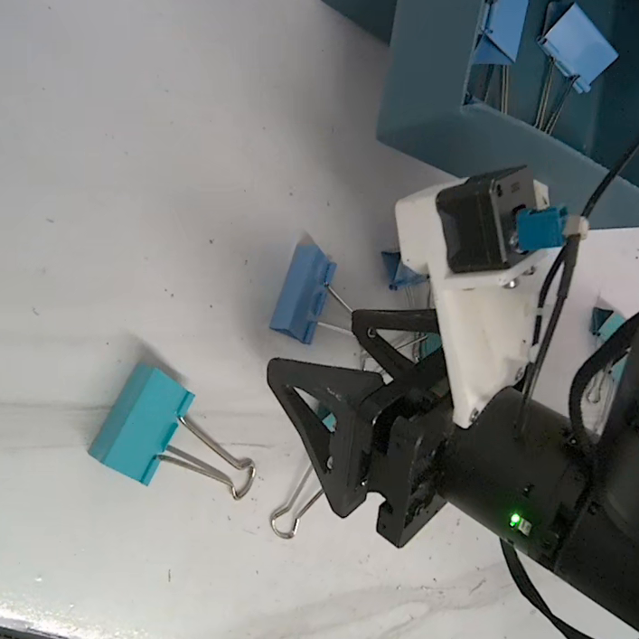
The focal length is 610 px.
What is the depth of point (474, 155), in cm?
30.3
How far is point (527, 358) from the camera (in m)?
0.251
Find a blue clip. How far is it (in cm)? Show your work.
Position in the image: (297, 311)
Edge pixels: (290, 334), (319, 250)
Apparent size = sqrt((319 - 290)**2 + (334 - 250)**2) = 89 px
True size ~ 5.3 cm
Distance from the camera = focal length * true size / apparent size = 610 * 5.3 / 89 = 36.3 cm
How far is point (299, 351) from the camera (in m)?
0.380
